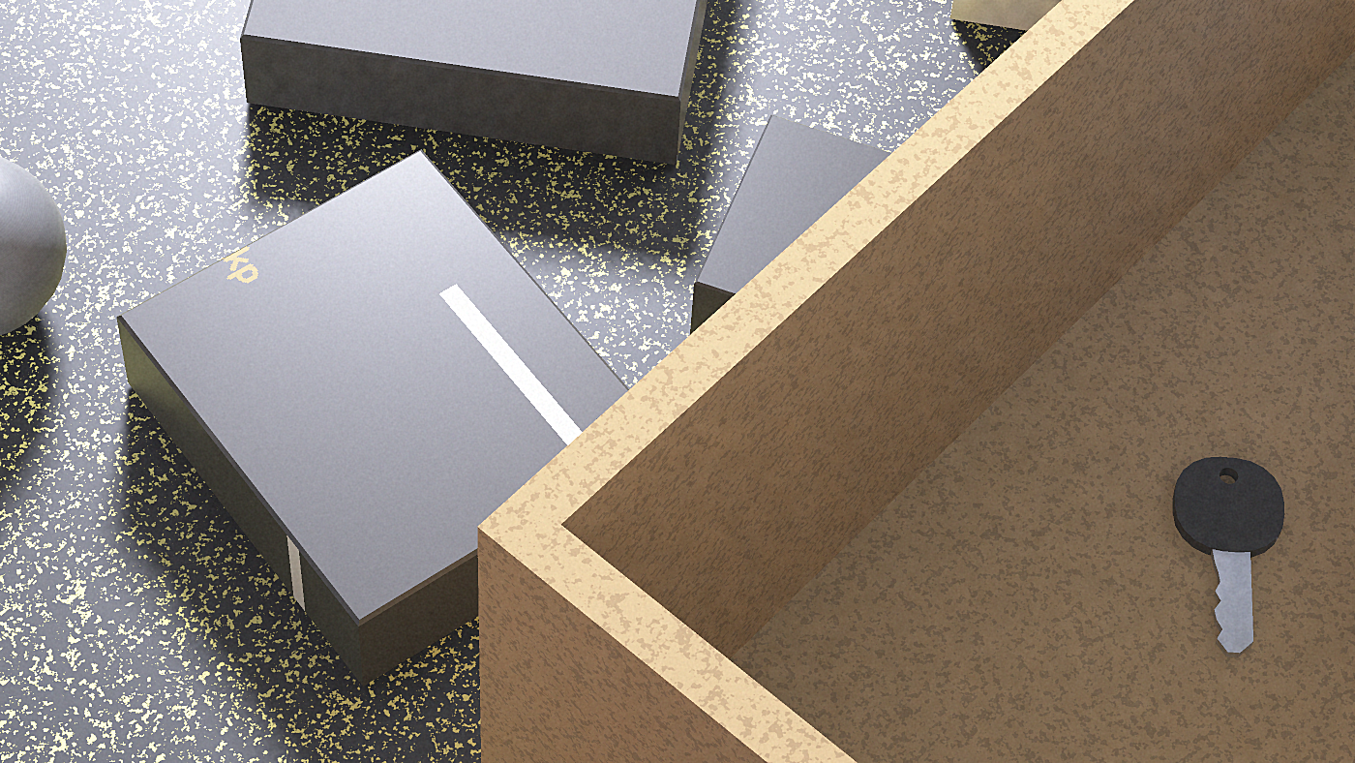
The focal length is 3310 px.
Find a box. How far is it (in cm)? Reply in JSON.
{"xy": [369, 401], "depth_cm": 68.1}
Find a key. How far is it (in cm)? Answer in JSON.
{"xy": [1229, 534], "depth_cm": 69.6}
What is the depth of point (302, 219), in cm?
70.6
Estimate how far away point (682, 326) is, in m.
0.73
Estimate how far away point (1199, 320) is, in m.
0.73
